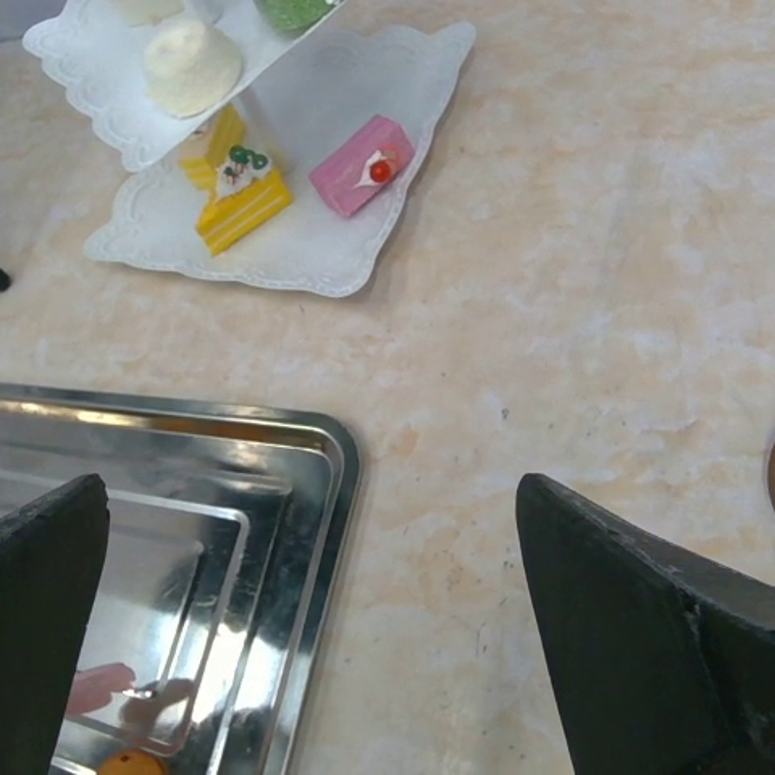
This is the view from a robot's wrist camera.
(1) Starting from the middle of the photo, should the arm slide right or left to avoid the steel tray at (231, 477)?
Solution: Right.
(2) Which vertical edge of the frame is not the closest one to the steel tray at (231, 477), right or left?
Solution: Right.
